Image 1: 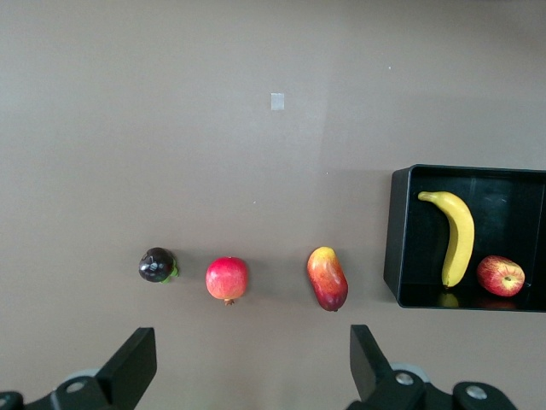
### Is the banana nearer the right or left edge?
right

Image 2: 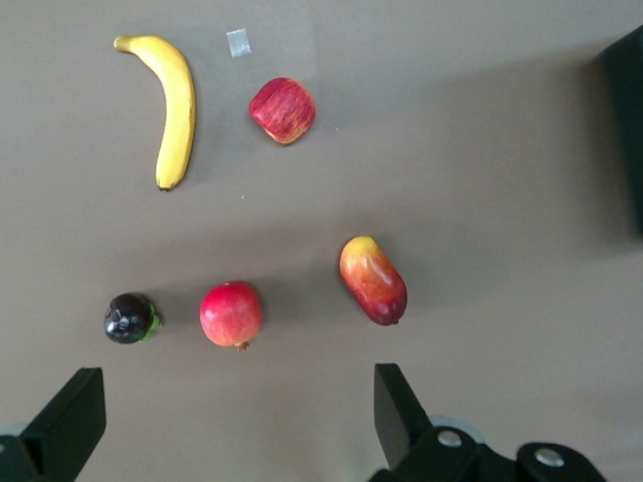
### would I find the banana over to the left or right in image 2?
left

